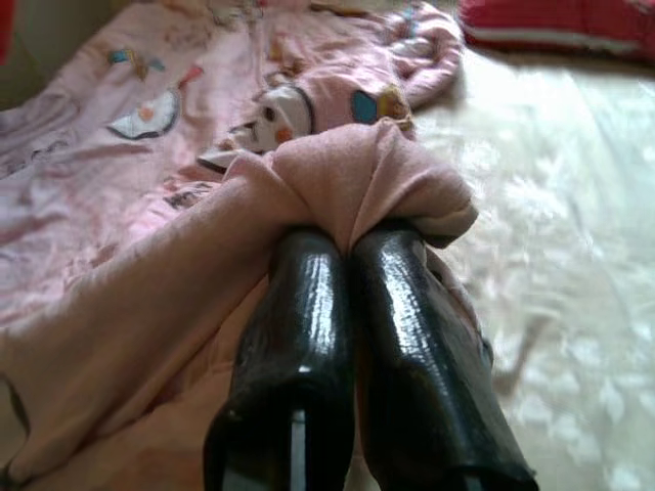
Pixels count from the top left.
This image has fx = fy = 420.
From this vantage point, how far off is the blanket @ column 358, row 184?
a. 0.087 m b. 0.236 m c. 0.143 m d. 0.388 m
a.
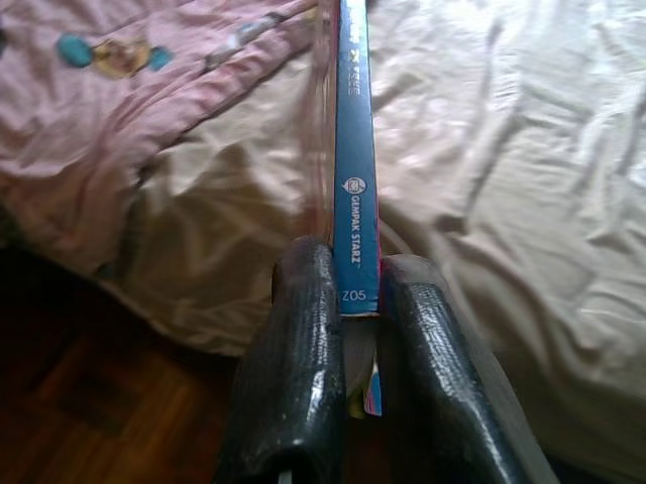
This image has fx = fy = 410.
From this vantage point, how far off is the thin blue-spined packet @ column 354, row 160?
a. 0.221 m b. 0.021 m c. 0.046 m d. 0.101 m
d.
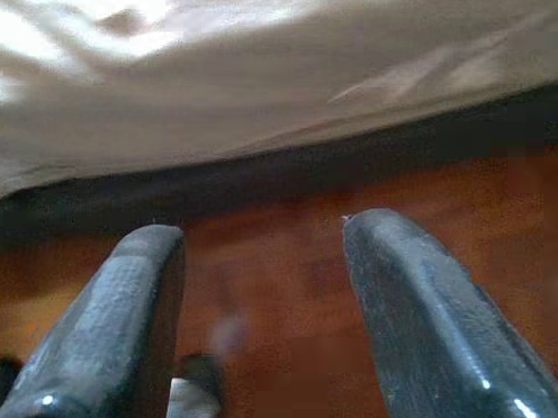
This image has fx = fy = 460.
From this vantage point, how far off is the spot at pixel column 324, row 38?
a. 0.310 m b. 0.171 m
a.
